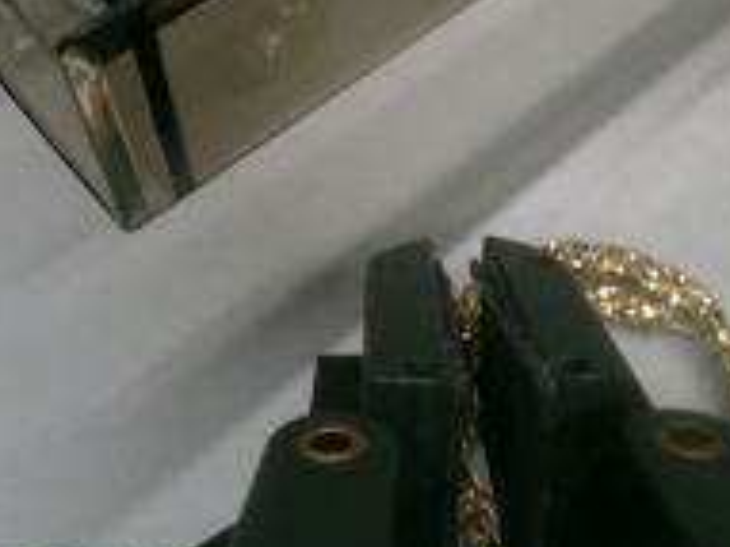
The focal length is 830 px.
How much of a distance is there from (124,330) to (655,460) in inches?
2.99

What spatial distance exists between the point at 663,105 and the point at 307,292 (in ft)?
0.22

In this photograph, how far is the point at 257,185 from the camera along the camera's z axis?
0.13 m

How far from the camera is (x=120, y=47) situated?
0.06m

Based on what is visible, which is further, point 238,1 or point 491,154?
point 491,154

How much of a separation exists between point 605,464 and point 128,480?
6.3cm

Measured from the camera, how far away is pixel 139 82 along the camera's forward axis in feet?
0.21

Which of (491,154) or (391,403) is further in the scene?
(491,154)

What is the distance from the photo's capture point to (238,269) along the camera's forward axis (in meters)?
0.12

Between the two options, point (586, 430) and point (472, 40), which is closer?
point (586, 430)

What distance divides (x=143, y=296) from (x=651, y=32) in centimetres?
9.7

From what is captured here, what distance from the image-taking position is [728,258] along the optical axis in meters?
0.12

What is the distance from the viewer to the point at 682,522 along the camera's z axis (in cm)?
5.9

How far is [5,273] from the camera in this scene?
0.12 metres

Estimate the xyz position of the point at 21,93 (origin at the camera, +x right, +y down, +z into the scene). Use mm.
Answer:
(-36, -19, 88)

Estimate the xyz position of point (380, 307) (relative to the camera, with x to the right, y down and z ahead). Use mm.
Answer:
(2, 4, 85)

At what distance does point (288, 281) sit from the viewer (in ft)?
0.40

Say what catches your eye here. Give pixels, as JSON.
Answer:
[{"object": "gold beaded bracelet", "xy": [678, 323]}]
